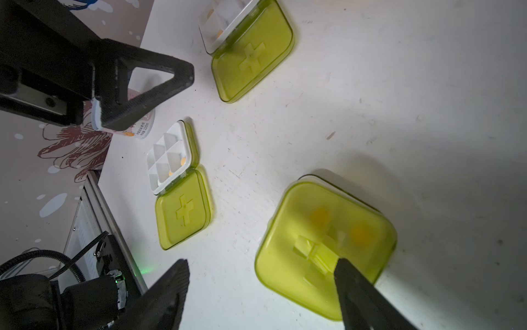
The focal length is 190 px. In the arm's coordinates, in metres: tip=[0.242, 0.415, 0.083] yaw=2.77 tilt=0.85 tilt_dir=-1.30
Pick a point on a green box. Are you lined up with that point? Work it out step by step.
Green box: at (324, 246)
Going straight down, the gripper lands at: (310, 243)
Gap right in the image ≈ 0.017 m
Gap up in the image ≈ 0.005 m
Image right, in the arm's axes = (cos(yaw), sin(yaw)) = (cos(2.77), sin(2.77)) = (-0.932, 0.363)
Image up, in the arm's axes = (-sin(yaw), cos(yaw)) = (-0.363, -0.932)
Move = gap right × image right + gap up × image up = 0.017 × (-0.932, 0.363) + 0.005 × (-0.363, -0.932) = (-0.018, 0.002) m
New position = tip + move = (0.242, 0.415) + (-0.018, 0.002) = (0.224, 0.417) m
Distance to move = √((-0.018)² + 0.002²) = 0.018 m
Lined up (within 0.02 m)? 0.018 < 0.02, so yes
